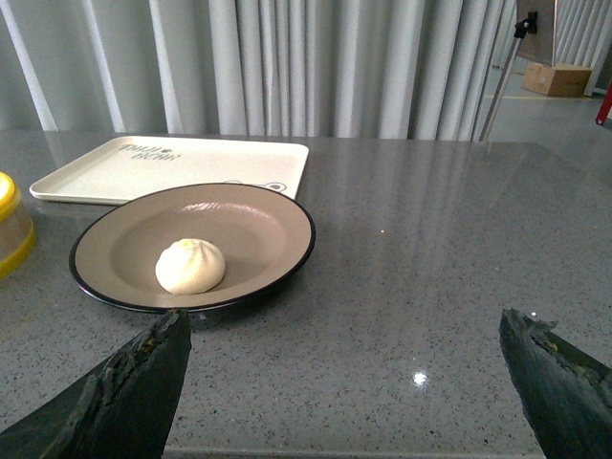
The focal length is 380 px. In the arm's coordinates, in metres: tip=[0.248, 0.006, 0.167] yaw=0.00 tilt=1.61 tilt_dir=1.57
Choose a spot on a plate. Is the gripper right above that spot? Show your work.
Plate: at (262, 231)
Spot straight below the gripper: below the image
Gap right in the image ≈ -0.057 m
Gap up in the image ≈ 0.289 m
Image right, in the arm's axes = (cos(yaw), sin(yaw)) = (cos(0.00), sin(0.00)) = (1.000, 0.000)
Image up, in the arm's axes = (-sin(yaw), cos(yaw)) = (0.000, 1.000)
Move = gap right · image right + gap up · image up = -0.057 · (1.000, 0.000) + 0.289 · (0.000, 1.000) = (-0.057, 0.289) m
Goal = tip + move = (0.248, 0.006) + (-0.057, 0.289) = (0.191, 0.295) m
Distance to move = √((-0.057)² + 0.289²) = 0.295 m
Lined up (within 0.02 m)? 0.295 ≥ 0.02, so no
